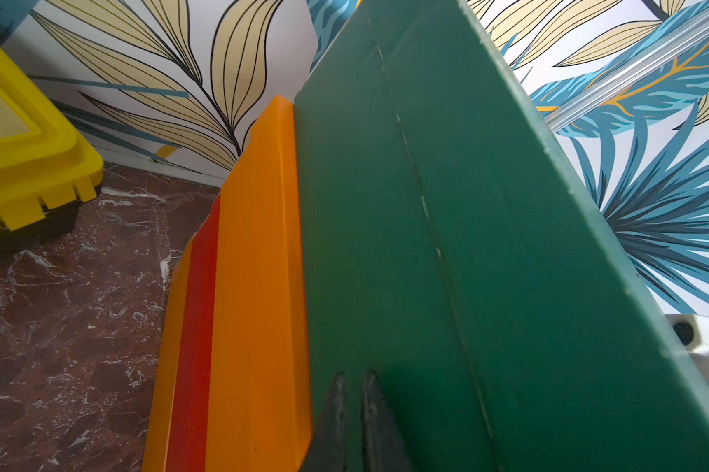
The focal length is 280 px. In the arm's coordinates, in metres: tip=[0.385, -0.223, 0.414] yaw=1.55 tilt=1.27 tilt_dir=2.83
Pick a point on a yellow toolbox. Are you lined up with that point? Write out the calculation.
Yellow toolbox: at (30, 164)
Spot straight below the gripper: (355, 380)
Gap right in the image ≈ -0.169 m
Gap up in the image ≈ 0.163 m
Image right, in the arm's axes = (cos(yaw), sin(yaw)) = (cos(1.55), sin(1.55)) = (0.021, 1.000)
Image up, in the arm's axes = (-sin(yaw), cos(yaw)) = (-1.000, 0.021)
Move = gap right × image right + gap up × image up = -0.169 × (0.021, 1.000) + 0.163 × (-1.000, 0.021) = (-0.167, -0.166) m
Target = tip + move = (0.385, -0.223) + (-0.167, -0.166) = (0.218, -0.389) m
Distance to move = √((-0.167)² + (-0.166)²) = 0.235 m
Lined up (within 0.02 m)? 0.235 ≥ 0.02, so no
